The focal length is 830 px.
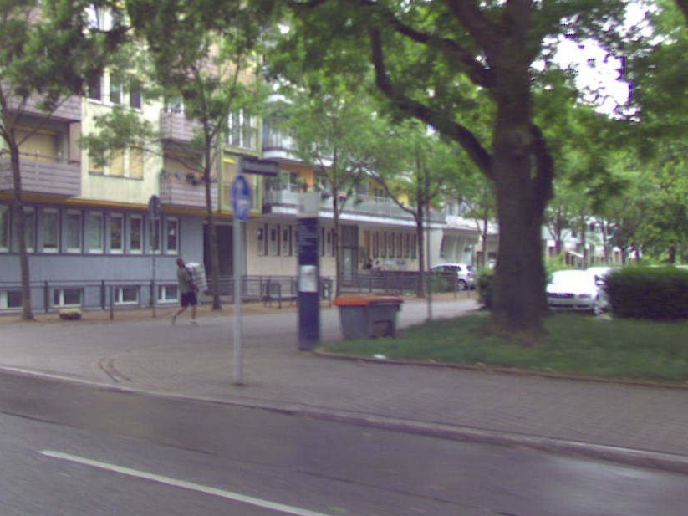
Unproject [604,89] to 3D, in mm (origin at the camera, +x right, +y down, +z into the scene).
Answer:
(5774, -3775, 20709)

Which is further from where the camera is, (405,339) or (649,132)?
(649,132)

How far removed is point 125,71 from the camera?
85.2 ft

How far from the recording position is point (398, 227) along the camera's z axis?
5754 cm

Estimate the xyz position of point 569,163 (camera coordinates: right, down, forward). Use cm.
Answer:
(472, -201, 1953)

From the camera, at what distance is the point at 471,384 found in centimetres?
1053

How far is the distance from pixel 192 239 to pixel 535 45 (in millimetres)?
26545

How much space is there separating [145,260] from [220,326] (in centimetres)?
1643

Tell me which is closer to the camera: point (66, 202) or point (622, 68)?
point (622, 68)

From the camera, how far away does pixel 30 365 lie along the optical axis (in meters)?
12.2

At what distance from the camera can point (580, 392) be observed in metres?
10.1

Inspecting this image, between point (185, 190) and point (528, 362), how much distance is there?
2704 centimetres

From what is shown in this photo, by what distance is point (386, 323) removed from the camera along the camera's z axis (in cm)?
1588

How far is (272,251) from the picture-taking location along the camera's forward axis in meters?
46.6

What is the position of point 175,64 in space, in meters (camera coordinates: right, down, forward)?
(-4.62, -5.19, 22.51)

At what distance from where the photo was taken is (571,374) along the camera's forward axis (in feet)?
36.5

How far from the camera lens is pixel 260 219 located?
141ft

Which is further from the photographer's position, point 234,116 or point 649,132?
point 234,116

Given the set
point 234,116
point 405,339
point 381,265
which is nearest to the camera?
point 405,339

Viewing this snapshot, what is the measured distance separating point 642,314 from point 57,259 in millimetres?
21403

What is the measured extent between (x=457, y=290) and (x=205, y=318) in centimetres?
2792

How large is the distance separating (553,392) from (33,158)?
916 inches

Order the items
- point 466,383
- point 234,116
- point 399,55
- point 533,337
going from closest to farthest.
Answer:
point 466,383 < point 533,337 < point 399,55 < point 234,116
